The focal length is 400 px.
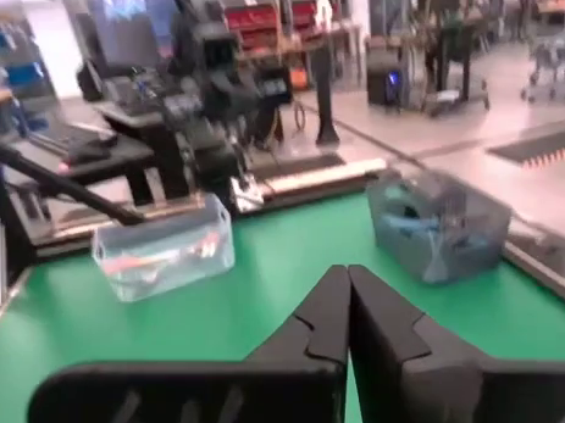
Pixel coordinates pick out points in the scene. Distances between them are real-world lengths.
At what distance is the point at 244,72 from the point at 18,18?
4712 mm

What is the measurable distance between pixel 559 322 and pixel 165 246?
1.864ft

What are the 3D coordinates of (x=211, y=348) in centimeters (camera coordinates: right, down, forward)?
(-8.4, 16.4, 47.8)

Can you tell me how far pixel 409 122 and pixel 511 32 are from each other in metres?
2.010

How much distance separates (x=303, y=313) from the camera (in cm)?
7.5

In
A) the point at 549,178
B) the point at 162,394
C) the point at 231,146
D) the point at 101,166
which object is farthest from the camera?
the point at 549,178

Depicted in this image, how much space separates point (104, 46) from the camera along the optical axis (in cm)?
160.2

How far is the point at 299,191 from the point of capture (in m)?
0.857

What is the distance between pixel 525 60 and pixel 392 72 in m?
1.848

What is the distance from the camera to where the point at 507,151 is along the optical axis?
10.854 ft

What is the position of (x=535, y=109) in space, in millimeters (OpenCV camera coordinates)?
(2857, -1161, 4272)

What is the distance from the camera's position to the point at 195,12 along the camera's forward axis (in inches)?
22.19

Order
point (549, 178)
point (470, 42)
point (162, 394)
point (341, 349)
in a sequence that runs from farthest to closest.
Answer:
point (470, 42) → point (549, 178) → point (341, 349) → point (162, 394)

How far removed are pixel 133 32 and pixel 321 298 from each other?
152.2 cm

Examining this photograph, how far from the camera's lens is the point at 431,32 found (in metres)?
4.488

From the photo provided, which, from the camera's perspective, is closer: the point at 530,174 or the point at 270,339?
the point at 270,339

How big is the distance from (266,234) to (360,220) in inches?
6.87

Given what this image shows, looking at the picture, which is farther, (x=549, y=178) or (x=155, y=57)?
(x=549, y=178)

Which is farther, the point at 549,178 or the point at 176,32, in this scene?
the point at 549,178

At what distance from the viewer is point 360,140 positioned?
3.995m

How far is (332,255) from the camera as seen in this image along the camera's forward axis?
2.062ft

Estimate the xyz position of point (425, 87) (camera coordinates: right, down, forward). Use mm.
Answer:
(1752, -1525, 4743)

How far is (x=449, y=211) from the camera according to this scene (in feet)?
2.046
